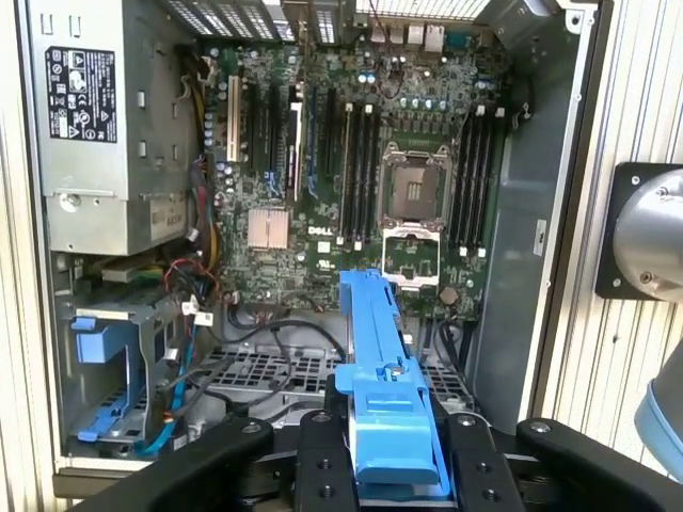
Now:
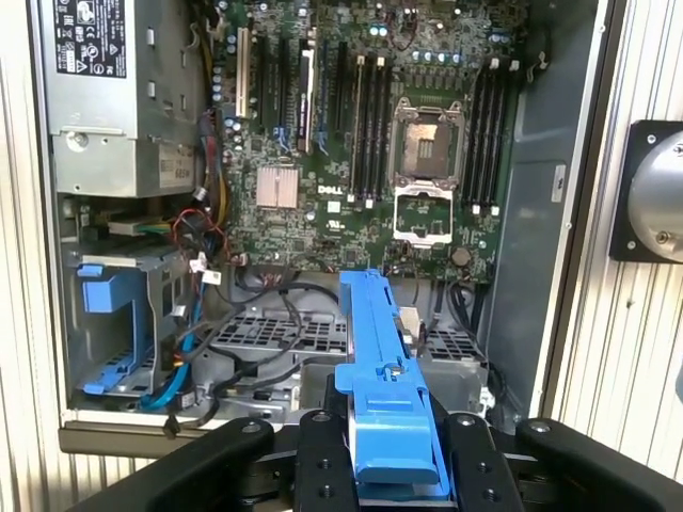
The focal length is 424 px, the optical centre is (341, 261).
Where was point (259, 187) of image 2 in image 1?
[251, 228]
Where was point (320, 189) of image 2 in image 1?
[310, 230]
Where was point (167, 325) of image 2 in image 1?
[159, 370]
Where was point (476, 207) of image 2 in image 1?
[463, 249]
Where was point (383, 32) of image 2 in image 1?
[371, 79]
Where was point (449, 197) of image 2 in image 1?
[437, 239]
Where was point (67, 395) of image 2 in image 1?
[61, 441]
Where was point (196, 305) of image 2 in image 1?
[189, 347]
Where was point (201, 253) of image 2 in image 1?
[193, 296]
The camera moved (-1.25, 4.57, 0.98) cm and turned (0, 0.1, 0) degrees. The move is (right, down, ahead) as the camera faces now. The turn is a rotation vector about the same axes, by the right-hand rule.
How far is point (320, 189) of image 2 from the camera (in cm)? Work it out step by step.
Match in image 1: (310, 230)
Lens distortion: small
Corrected for the turn = (310, 230) rotated by (0, -0.1, 0) degrees = (309, 230)
Disparity in y = 230 - 189 = 41 px
Pixels from centre = 230 - 261 = -31 px
Depth = (focal length · move down - pixels from centre · move ahead) / disparity = (424 · 4.57 - (-31) · 0.98) / 41 = (1937.68 - (-30.38)) / 41 = 1968.06 / 41 = 48.0 cm
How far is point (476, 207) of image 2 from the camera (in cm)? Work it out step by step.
Match in image 1: (463, 249)
Lens distortion: small
Corrected for the turn = (463, 249) rotated by (0, -0.1, 0) degrees = (462, 249)
Disparity in y = 249 - 207 = 42 px
Pixels from centre = 249 - 261 = -12 px
Depth = (focal length · move down - pixels from centre · move ahead) / disparity = (424 · 4.57 - (-12) · 0.98) / 42 = (1937.68 - (-11.76)) / 42 = 1949.44 / 42 = 46.4 cm
